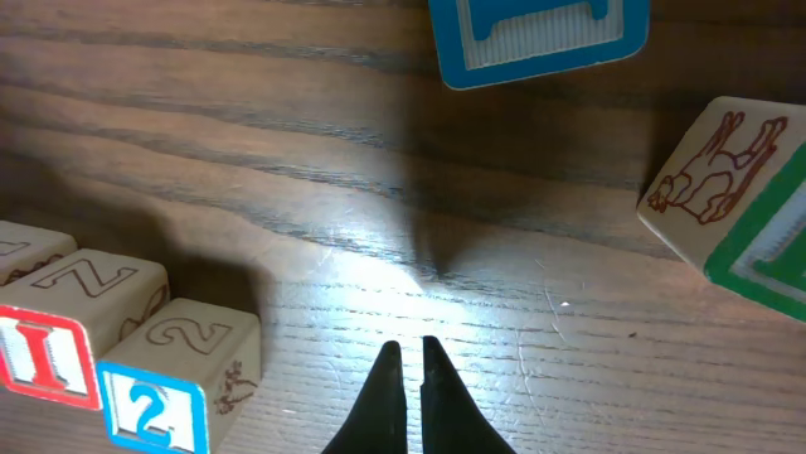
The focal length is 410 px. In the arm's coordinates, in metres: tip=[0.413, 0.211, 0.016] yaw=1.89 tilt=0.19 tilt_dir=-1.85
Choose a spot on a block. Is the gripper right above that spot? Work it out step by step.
Block: pixel (82, 302)
Going straight down, the gripper lands at: (412, 320)
Error right in the image ≈ -0.083 m
Error up in the image ≈ 0.011 m
Image right, in the arm's axes = (cos(yaw), sin(yaw)) = (cos(1.89), sin(1.89)) = (-0.314, 0.949)
Image up, in the arm's axes = (-sin(yaw), cos(yaw)) = (-0.949, -0.314)
Move = error right × image right + error up × image up = -0.083 × (-0.314, 0.949) + 0.011 × (-0.949, -0.314) = (0.016, -0.082) m
Target = tip + move = (0.413, 0.211) + (0.016, -0.082) = (0.429, 0.129) m
Distance to move = √(0.016² + (-0.082)²) = 0.084 m
Lined up (within 0.02 m)? 0.084 ≥ 0.02, so no
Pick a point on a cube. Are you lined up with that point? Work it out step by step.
Cube: pixel (723, 203)
Going straight down, the gripper lands at: (412, 320)
Error right in the image ≈ 0.057 m
Error up in the image ≈ 0.045 m
Image right, in the arm's axes = (cos(yaw), sin(yaw)) = (cos(1.89), sin(1.89)) = (-0.314, 0.949)
Image up, in the arm's axes = (-sin(yaw), cos(yaw)) = (-0.949, -0.314)
Move = error right × image right + error up × image up = 0.057 × (-0.314, 0.949) + 0.045 × (-0.949, -0.314) = (-0.061, 0.040) m
Target = tip + move = (0.413, 0.211) + (-0.061, 0.040) = (0.352, 0.251) m
Distance to move = √((-0.061)² + 0.040²) = 0.073 m
Lined up (within 0.02 m)? 0.073 ≥ 0.02, so no
